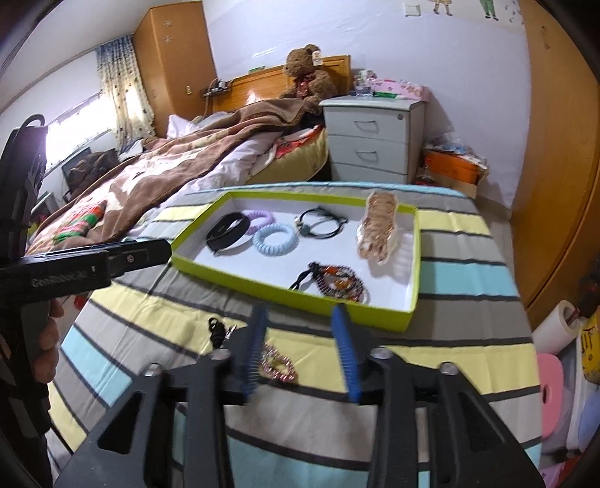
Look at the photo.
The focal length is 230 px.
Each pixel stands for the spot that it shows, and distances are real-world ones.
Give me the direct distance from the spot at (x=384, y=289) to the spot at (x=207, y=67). 247.9 centimetres
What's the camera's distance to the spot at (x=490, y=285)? 18.1 centimetres
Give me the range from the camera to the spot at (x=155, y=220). 39.5 centimetres
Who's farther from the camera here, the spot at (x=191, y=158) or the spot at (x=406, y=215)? the spot at (x=191, y=158)
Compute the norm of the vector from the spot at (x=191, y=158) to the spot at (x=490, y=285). 117.0 centimetres
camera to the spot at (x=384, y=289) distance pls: 20.7 centimetres
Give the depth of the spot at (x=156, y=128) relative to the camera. 198.8 centimetres
